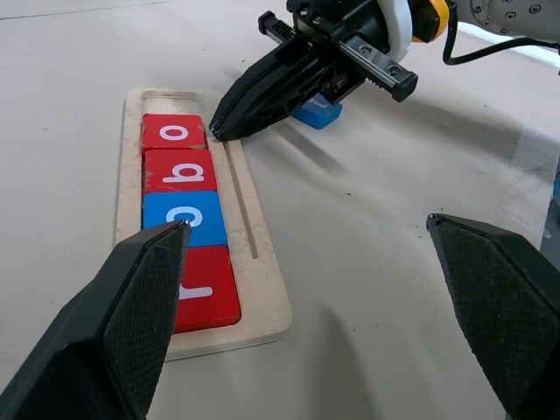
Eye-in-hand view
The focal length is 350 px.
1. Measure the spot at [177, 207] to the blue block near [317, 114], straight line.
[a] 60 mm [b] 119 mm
b
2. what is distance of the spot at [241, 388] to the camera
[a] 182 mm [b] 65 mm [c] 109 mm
c
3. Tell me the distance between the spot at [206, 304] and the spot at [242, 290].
18 mm
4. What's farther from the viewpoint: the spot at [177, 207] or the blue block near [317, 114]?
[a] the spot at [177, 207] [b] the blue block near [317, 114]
b
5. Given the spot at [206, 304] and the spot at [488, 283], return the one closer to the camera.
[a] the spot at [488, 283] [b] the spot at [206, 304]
a
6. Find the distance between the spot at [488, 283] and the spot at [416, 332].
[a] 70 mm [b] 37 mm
a
